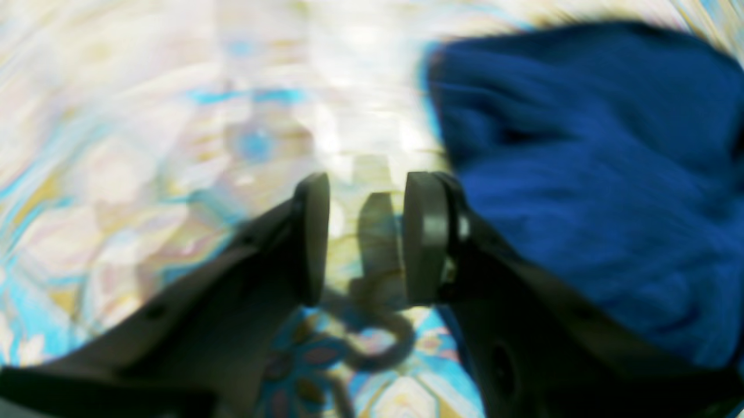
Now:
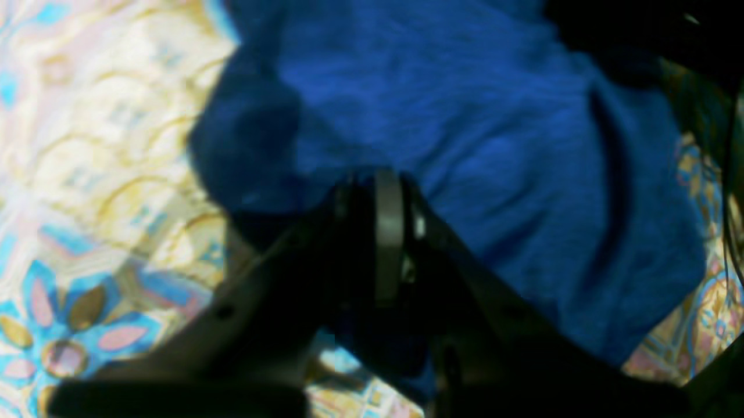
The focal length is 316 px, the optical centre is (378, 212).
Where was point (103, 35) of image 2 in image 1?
[344, 126]
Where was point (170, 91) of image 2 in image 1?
[382, 173]
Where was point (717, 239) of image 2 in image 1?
out of view
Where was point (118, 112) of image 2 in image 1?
[344, 186]
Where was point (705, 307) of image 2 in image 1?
out of view
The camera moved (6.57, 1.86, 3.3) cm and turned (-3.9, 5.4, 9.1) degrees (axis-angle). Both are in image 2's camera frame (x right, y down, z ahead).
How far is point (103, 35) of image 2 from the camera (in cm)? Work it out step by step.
Match in image 1: (344, 126)
Lens distortion: small
Without the rotation = (344, 126) rotated by (3.9, -5.4, -9.1) degrees = (297, 110)
Disparity in x = 297 - 103 = 194 px
Pixels from centre = 297 - 378 = -81 px
Depth = (focal length × move right - pixels from centre × move ahead) / disparity = (316 × 6.57 - (-81) × 3.3) / 194 = (2076.12 - (-267.3)) / 194 = 2343.42 / 194 = 12.1 cm
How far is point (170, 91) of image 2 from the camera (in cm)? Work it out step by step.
Match in image 1: (382, 173)
Lens distortion: small
Without the rotation = (382, 173) rotated by (3.9, -5.4, -9.1) degrees = (344, 153)
Disparity in x = 344 - 170 = 174 px
Pixels from centre = 344 - 378 = -34 px
Depth = (focal length × move right - pixels from centre × move ahead) / disparity = (316 × 6.57 - (-34) × 3.3) / 174 = (2076.12 - (-112.2)) / 174 = 2188.32 / 174 = 12.6 cm
